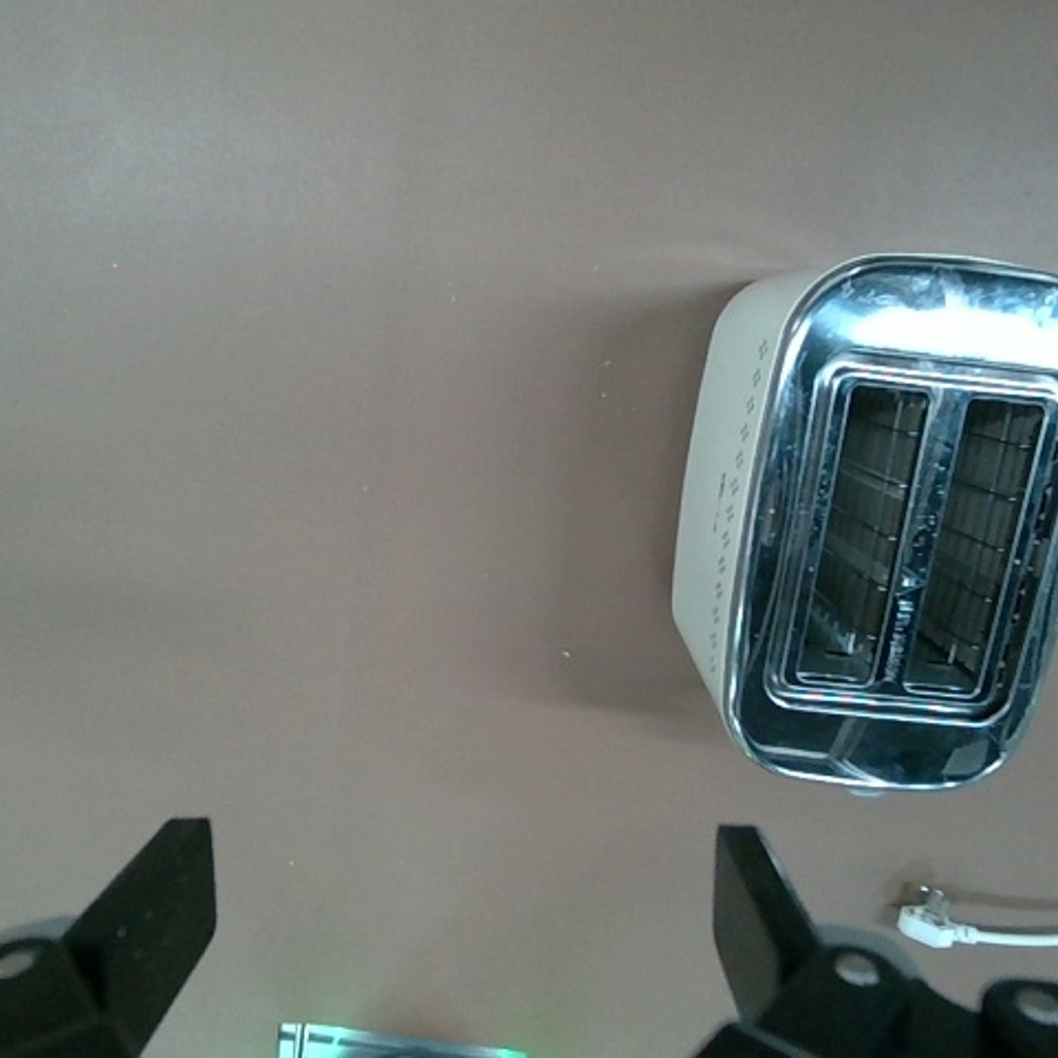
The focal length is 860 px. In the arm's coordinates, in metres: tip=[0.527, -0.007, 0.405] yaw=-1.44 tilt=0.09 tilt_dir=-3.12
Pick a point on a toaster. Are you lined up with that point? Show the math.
Toaster: pixel (902, 419)
Where the gripper would land: (511, 495)
Gap right in the image ~ 0.186 m
Gap up in the image ~ 0.059 m
Image right, in the arm's axes = (cos(yaw), sin(yaw)) = (cos(-1.44), sin(-1.44)) = (0.130, -0.991)
Image up, in the arm's axes = (-sin(yaw), cos(yaw)) = (0.991, 0.130)
Move = gap right * image right + gap up * image up = 0.186 * (0.130, -0.991) + 0.059 * (0.991, 0.130) = (0.083, -0.177) m
New position = tip + move = (0.527, -0.007) + (0.083, -0.177) = (0.610, -0.184) m
Length of the move = sqrt(0.083**2 + (-0.177)**2) = 0.195 m
Lined up (within 0.02 m)? 0.195 >= 0.02, so no
